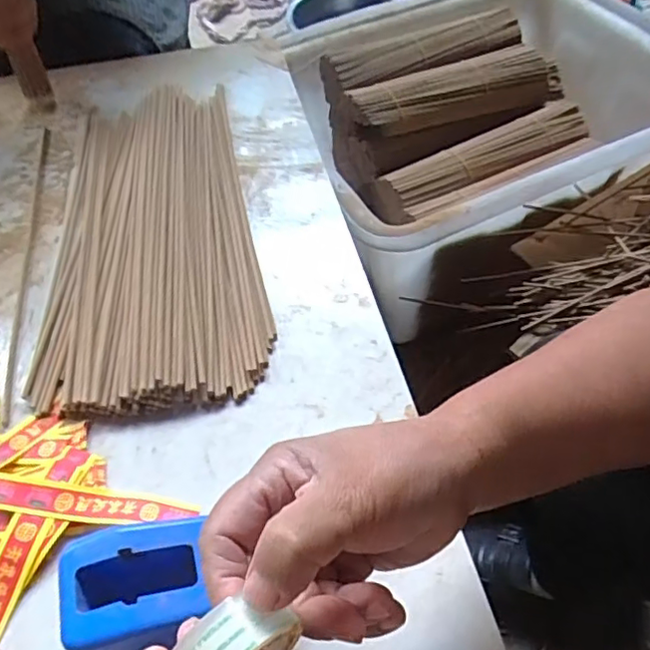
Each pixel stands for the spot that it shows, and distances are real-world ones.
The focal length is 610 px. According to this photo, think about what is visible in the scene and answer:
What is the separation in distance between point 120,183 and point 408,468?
1.296 feet

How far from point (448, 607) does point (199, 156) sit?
404mm

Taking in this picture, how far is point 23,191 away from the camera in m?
0.531

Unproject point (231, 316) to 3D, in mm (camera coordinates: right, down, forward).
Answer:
(-63, -5, 425)

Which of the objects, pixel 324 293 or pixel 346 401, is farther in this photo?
pixel 324 293

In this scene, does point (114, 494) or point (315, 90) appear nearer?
point (114, 494)

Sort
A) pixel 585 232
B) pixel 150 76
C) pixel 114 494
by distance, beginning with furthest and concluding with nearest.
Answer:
pixel 585 232 → pixel 150 76 → pixel 114 494

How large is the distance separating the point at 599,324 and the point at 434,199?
511mm

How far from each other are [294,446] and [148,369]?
0.586 ft

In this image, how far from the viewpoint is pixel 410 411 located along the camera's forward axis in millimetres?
380

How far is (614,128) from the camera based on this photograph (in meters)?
0.876

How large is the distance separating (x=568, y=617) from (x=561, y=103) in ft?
2.298

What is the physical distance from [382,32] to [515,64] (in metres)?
0.203

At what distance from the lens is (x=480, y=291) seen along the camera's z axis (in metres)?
0.716

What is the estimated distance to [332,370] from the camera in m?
0.401

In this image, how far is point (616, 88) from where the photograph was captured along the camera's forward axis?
0.883 meters

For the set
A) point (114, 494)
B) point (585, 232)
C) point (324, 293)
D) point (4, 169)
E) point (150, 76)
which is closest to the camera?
point (114, 494)

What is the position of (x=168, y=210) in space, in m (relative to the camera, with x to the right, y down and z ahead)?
(-0.120, -0.088, 0.484)

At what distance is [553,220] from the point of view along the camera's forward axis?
0.730 meters

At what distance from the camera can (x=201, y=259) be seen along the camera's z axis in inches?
17.92

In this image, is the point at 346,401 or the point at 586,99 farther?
the point at 586,99

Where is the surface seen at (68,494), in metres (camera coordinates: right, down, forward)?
(-0.146, 0.098, 0.350)

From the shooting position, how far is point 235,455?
36.8 cm
